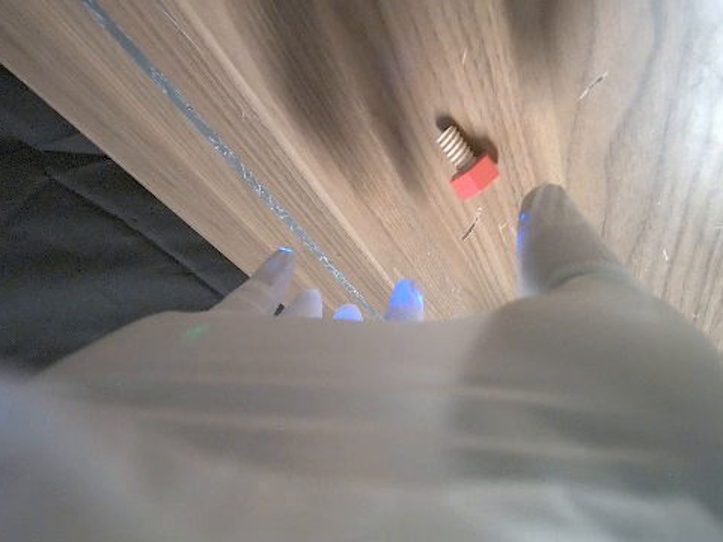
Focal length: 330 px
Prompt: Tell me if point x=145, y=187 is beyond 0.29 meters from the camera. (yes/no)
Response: Yes.

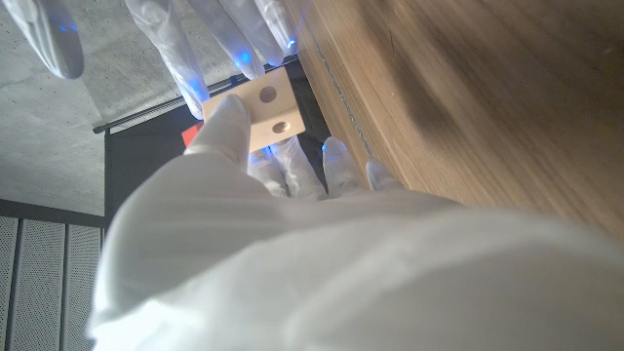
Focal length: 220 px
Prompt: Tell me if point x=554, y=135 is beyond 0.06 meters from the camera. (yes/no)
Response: Yes.

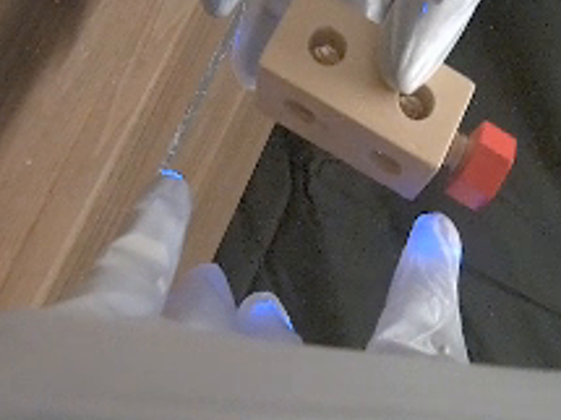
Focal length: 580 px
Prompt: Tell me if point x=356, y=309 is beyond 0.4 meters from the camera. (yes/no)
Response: Yes.

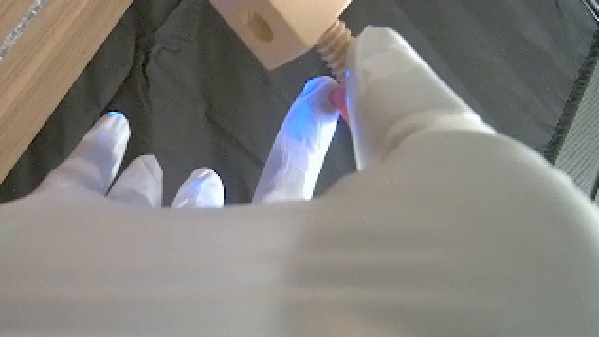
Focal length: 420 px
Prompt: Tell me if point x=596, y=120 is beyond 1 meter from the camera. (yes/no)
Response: Yes.

